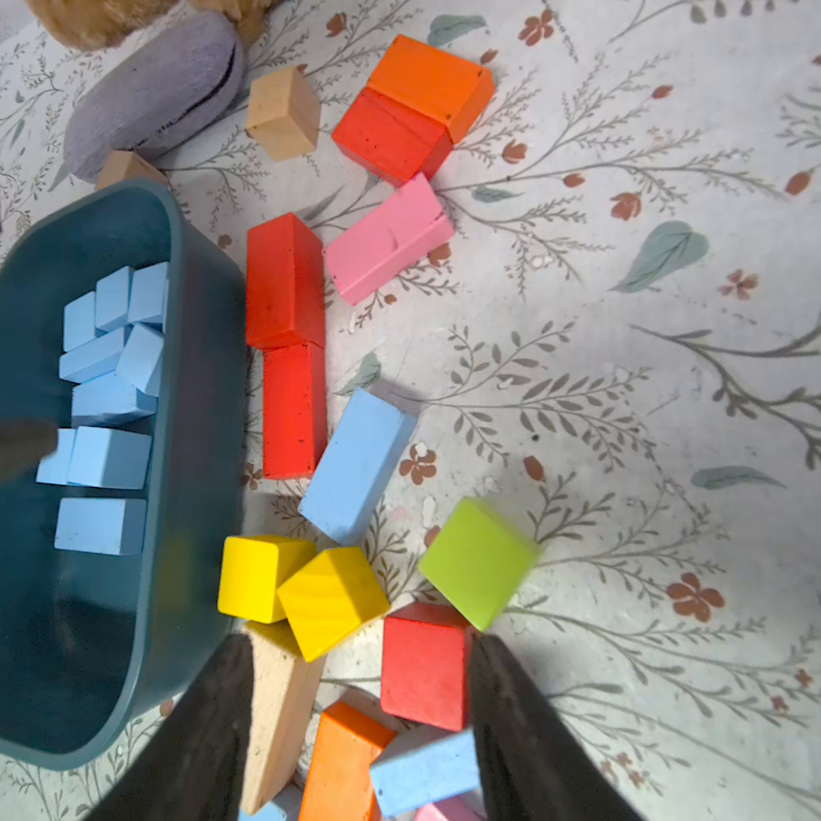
Operator: After flipping this image so top swaps with bottom, is the grey pouch on the right or left?
A) left
B) right
Robot: A
Operator: If this photo were printed on thin paper and held up to a light, would the grey pouch look to the right or left of the pink bar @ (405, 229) when seen from the front?
A) right
B) left
Robot: B
Operator: Dragging both straight at the camera, does the red cube @ (428, 631) reach it before the grey pouch?
A) no
B) yes
Robot: B
Operator: If the screen darkens row by row starting at the top, which of the grey pouch or the red cube @ (428, 631) goes dark first?
A) the grey pouch
B) the red cube
Robot: A
Operator: Advising a photographer using on-camera flash on two matching objects: which risks being underexposed, the grey pouch or the red cube @ (428, 631)?
A) the red cube
B) the grey pouch
Robot: B
